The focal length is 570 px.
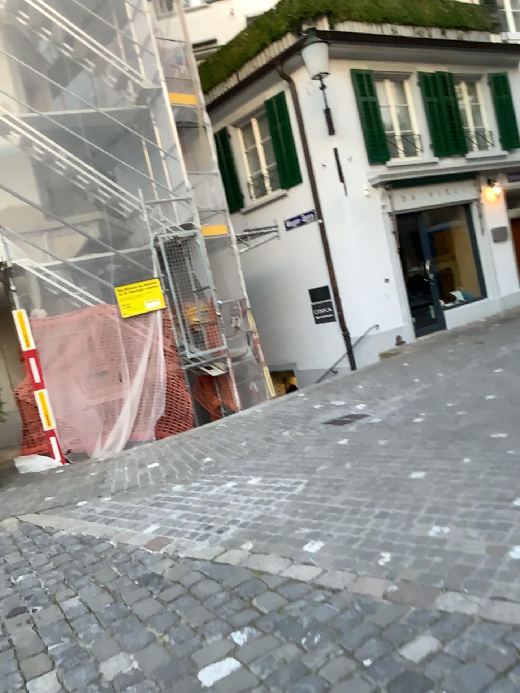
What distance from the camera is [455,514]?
316 cm

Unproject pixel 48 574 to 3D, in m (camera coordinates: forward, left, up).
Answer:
(3.64, 1.33, -1.49)

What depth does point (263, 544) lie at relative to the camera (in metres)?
3.37

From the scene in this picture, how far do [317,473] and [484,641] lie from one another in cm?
234

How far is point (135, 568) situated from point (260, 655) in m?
1.35

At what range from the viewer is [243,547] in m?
3.39

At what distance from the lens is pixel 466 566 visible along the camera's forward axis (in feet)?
8.61

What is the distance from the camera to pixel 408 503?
3.45 meters

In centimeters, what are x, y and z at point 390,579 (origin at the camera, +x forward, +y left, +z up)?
(267, -61, -111)

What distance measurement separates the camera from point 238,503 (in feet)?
13.6

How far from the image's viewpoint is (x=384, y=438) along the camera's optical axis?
491cm

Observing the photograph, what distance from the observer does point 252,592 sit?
284 cm

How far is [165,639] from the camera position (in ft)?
8.46

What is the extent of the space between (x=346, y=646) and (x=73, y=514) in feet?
10.5

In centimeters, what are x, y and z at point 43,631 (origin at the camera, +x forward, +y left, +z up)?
(288, 108, -146)
